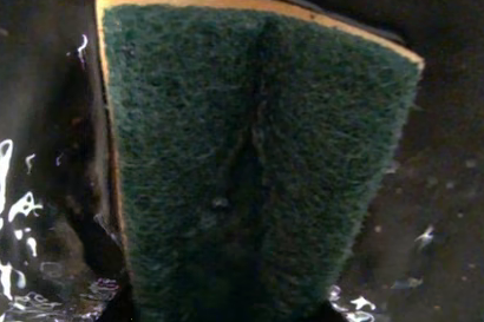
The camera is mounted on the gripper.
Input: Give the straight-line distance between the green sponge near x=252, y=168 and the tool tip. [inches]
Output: 1.5in.
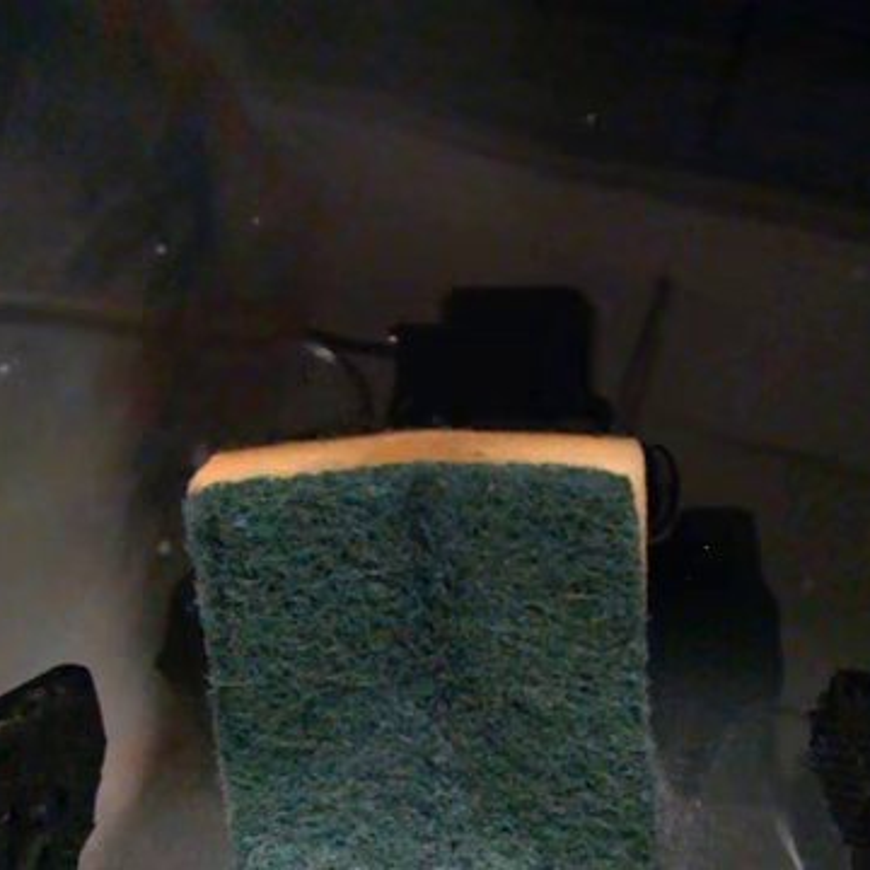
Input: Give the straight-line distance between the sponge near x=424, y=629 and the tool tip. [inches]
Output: 0.5in.
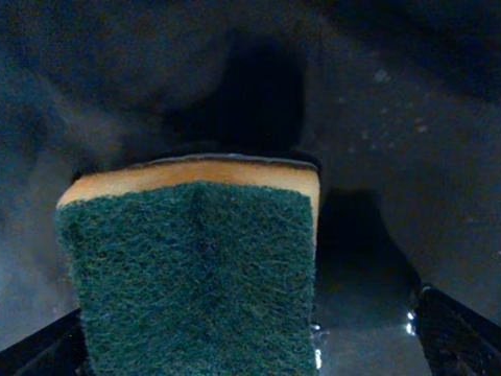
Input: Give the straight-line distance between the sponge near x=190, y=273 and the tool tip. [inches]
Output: 1.2in.
